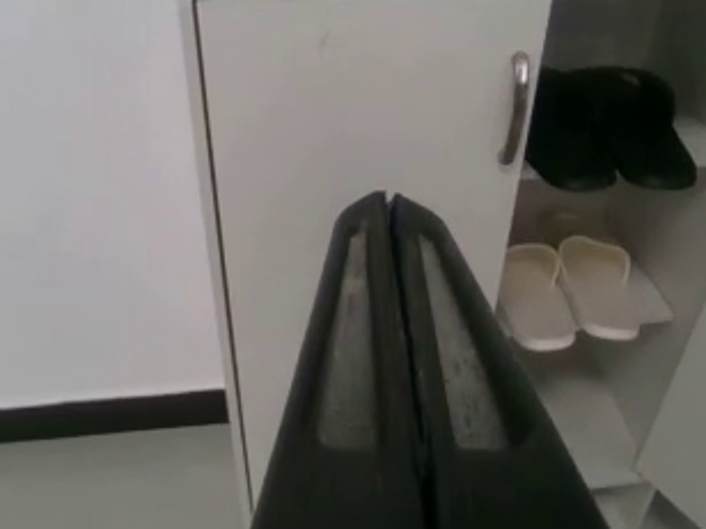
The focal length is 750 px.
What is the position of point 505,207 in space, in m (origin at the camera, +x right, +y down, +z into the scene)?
(0.121, -0.046, 0.608)

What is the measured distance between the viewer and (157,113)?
2.649 ft

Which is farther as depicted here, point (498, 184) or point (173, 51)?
point (173, 51)

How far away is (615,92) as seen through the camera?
2.430ft

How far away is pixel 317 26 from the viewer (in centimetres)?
48.0

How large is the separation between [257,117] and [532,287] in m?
0.451

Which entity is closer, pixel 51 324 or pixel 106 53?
pixel 106 53

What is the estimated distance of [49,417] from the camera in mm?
1058

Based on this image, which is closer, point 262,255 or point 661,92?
point 262,255

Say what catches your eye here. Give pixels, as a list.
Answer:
- closed door (365, 175)

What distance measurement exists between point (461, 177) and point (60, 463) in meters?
0.776

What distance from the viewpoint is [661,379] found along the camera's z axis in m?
0.884

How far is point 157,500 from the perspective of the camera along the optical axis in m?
1.028

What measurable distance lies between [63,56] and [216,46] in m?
0.358

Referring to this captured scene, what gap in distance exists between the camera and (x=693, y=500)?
86.3cm

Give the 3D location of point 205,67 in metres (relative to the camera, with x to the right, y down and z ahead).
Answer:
(-0.095, -0.127, 0.476)

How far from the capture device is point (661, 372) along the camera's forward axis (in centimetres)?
88.4

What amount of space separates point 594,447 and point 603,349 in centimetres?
13.8
